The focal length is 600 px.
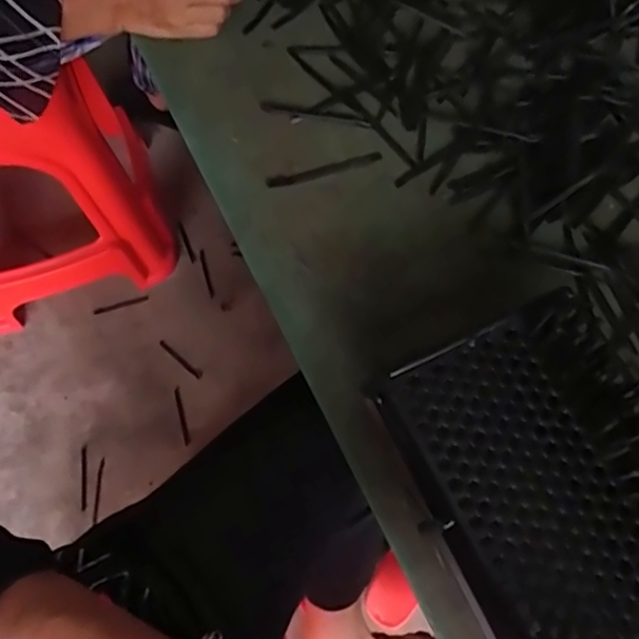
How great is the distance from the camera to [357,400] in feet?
1.455

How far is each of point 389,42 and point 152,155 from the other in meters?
0.702

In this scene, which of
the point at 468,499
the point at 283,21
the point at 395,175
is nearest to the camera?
the point at 468,499

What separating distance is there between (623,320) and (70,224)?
1.056m

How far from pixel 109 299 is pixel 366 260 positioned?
747mm

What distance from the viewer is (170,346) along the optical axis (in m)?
1.091

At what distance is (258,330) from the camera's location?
1.108 m

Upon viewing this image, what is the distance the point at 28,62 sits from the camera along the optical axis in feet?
1.880

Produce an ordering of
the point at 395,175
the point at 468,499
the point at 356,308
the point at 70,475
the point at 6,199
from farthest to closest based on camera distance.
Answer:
the point at 6,199 > the point at 70,475 > the point at 395,175 > the point at 356,308 > the point at 468,499

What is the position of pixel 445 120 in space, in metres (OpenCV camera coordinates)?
(0.116, -0.182, 0.553)

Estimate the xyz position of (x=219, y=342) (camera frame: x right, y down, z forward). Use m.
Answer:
(-0.182, 0.041, 1.099)

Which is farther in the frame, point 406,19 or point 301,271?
point 406,19

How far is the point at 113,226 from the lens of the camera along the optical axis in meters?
0.991

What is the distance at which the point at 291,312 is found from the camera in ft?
1.554

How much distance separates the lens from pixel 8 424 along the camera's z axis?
104.5cm

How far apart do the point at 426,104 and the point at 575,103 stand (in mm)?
132

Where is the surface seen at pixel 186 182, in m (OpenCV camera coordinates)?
(-0.257, -0.263, 1.159)

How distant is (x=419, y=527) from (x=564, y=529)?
0.102 m

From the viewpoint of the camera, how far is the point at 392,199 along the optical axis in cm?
52.4

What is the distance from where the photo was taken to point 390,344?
1.534 ft

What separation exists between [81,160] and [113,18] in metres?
0.376

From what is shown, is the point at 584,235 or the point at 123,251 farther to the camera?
the point at 123,251

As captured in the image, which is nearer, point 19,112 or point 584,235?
point 584,235
